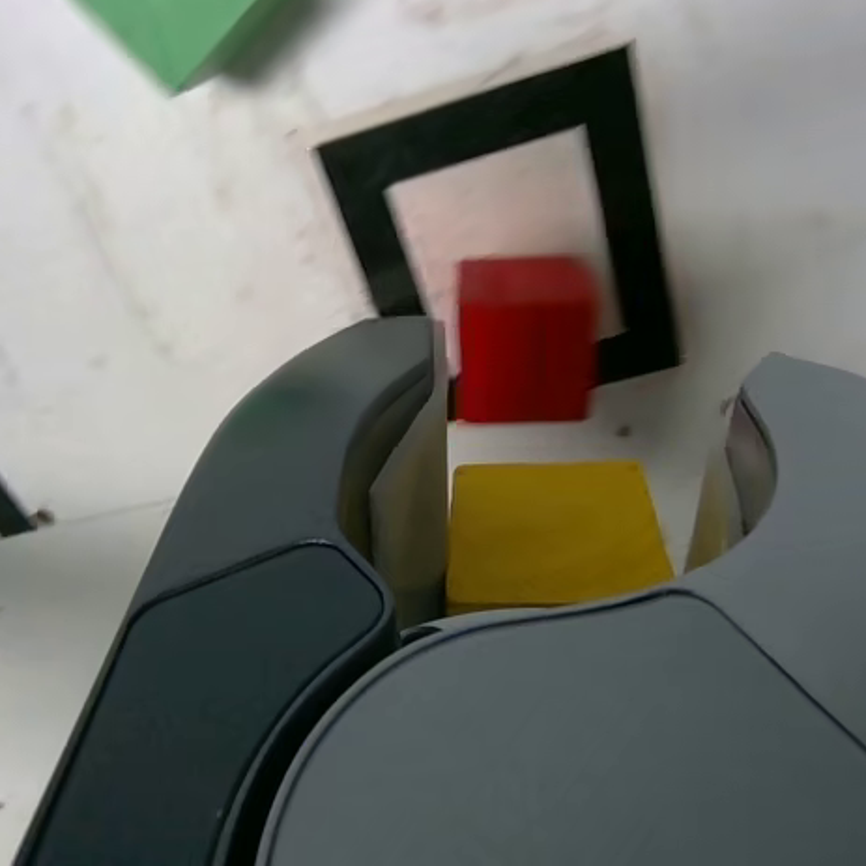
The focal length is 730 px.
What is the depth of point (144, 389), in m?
0.267
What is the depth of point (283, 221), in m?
0.233
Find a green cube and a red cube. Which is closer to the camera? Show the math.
Green cube: at (180, 10), depth ≈ 16.7 cm
Red cube: at (524, 335), depth ≈ 20.8 cm
Compare the depths: 16.7 < 20.8
Closer: green cube
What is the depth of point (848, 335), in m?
0.247
